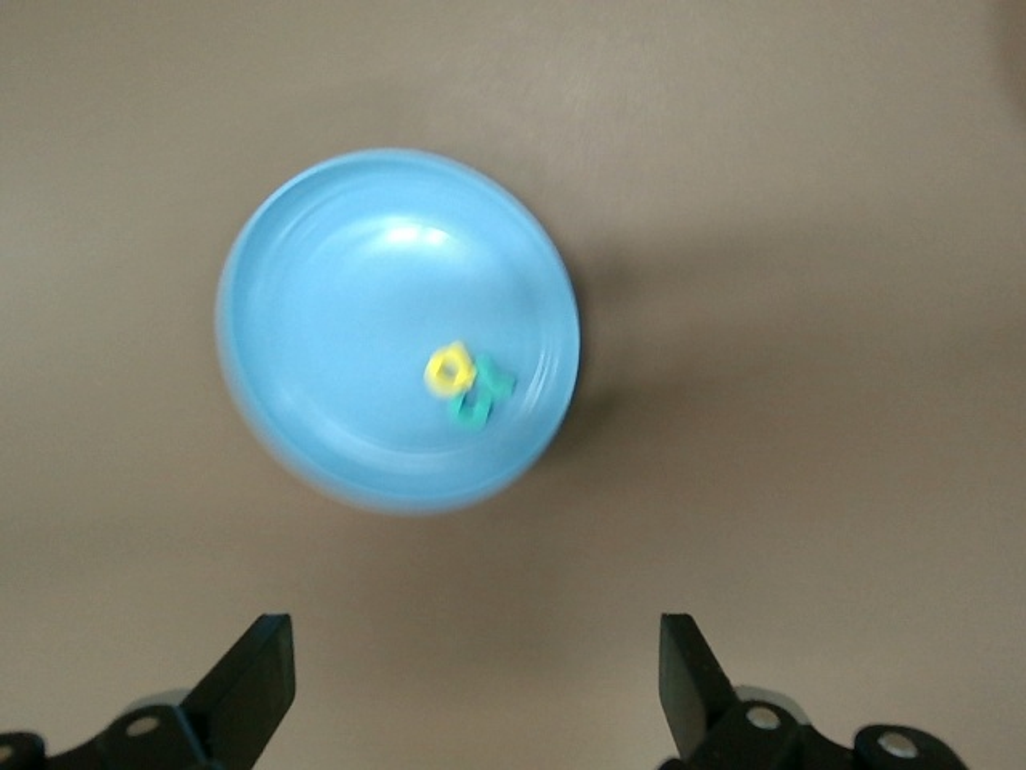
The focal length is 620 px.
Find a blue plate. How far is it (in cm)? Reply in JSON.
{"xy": [387, 257], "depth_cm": 34.1}
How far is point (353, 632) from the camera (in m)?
0.425
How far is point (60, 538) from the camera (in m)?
0.417
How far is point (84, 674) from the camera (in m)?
0.454
